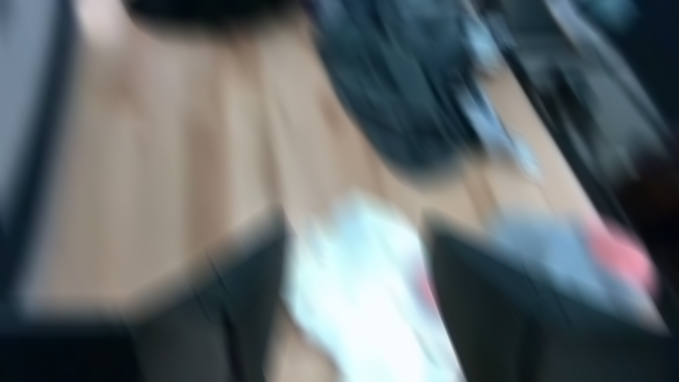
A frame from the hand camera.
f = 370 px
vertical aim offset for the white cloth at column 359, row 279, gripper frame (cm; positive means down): +11.6
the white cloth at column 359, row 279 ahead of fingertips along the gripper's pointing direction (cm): 14.8
